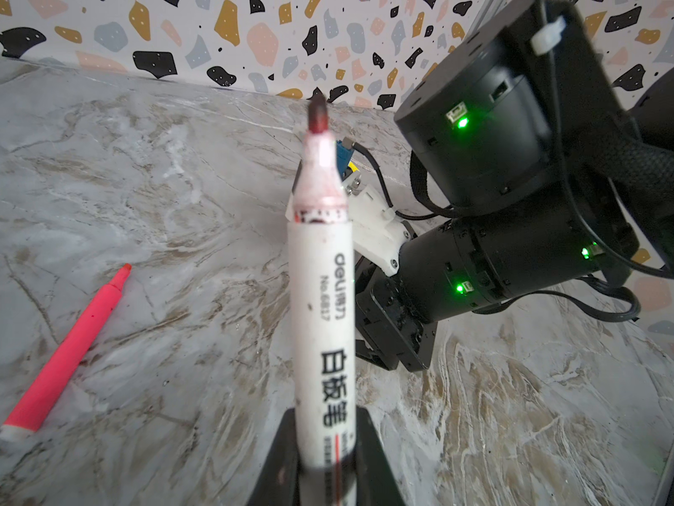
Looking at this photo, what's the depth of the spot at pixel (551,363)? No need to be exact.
0.36m
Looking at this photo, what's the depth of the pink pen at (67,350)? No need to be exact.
0.18m
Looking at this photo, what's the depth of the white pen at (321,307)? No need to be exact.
0.06m
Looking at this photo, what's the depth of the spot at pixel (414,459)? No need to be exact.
0.23m
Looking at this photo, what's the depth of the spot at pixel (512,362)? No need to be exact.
0.34m
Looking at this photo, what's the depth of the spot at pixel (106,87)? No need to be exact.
0.37m
